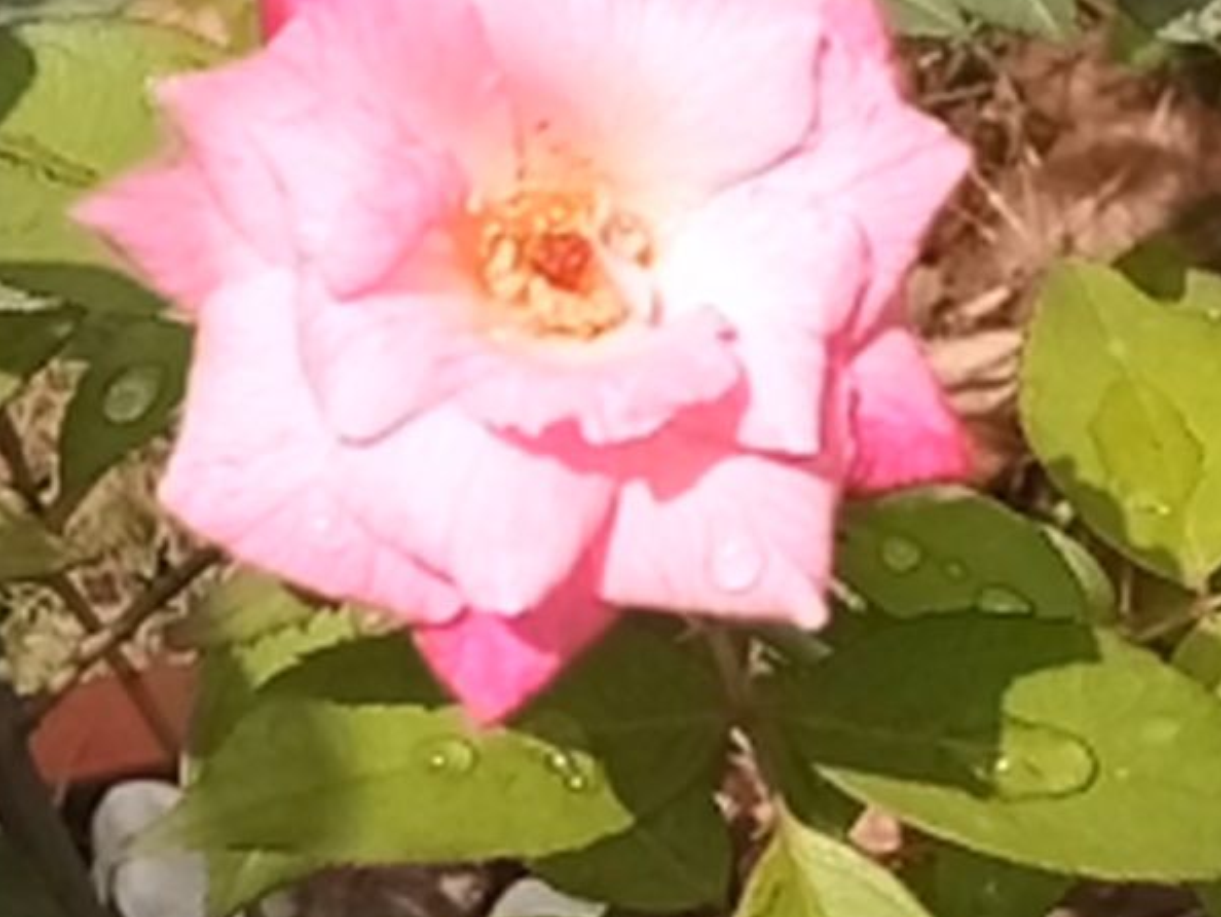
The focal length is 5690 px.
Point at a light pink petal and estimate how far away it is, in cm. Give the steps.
Position in the image: (496, 364)
Endpoints: (299, 344), (732, 383)
Apparent size = √((732 - 299)² + (383 - 344)²) = 435 px
Actual size ≈ 3.8 cm
Distance = focal length · actual size / apparent size = 5690 · 3.8 / 435 = 49.7 cm
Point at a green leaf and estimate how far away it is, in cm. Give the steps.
Position in the image: (465, 776)
Endpoints: (198, 772), (720, 757)
Apparent size = √((720 - 198)² + (772 - 757)²) = 522 px
Actual size ≈ 5.1 cm
Distance = focal length · actual size / apparent size = 5690 · 5.1 / 522 = 55.6 cm
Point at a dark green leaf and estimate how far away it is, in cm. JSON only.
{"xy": [1047, 747], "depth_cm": 56.2}
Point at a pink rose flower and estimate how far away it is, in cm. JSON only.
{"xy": [545, 258], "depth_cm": 52.0}
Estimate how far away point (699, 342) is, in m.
0.501
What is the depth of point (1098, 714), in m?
0.564
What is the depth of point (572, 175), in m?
0.524
